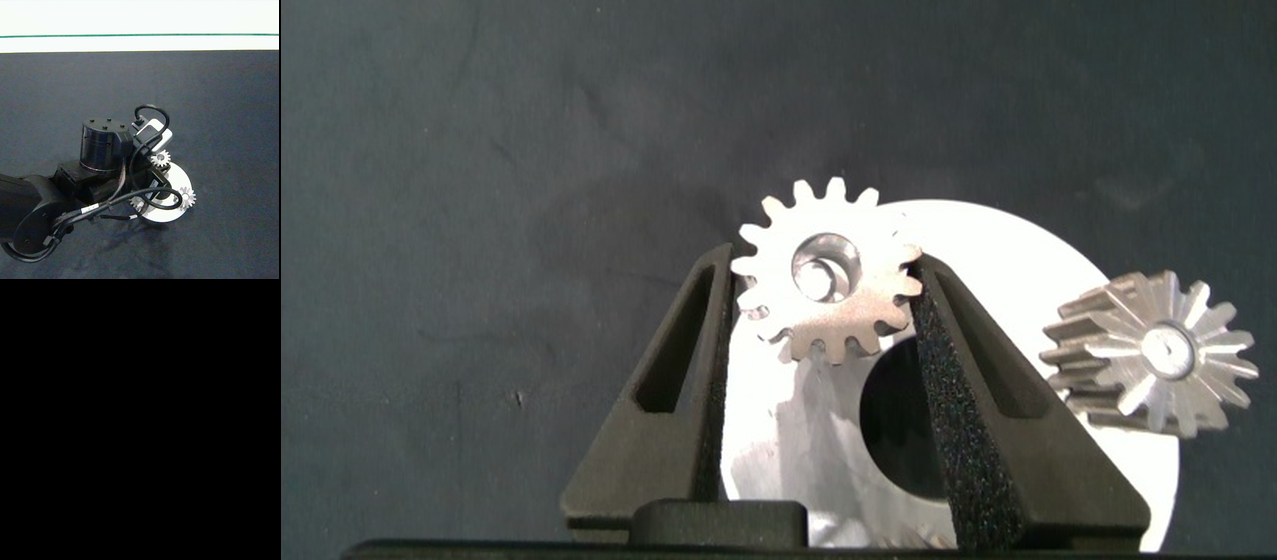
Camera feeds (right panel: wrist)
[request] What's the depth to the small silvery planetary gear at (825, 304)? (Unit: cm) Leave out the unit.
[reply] 10.5
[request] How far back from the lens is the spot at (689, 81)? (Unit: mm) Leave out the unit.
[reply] 190
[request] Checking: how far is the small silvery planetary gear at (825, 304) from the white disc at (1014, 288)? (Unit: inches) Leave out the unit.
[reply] 3.3
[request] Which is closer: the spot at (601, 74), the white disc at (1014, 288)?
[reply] white disc at (1014, 288)
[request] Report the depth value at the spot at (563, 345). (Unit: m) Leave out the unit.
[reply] 0.169
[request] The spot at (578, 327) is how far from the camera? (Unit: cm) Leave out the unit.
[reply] 17.0
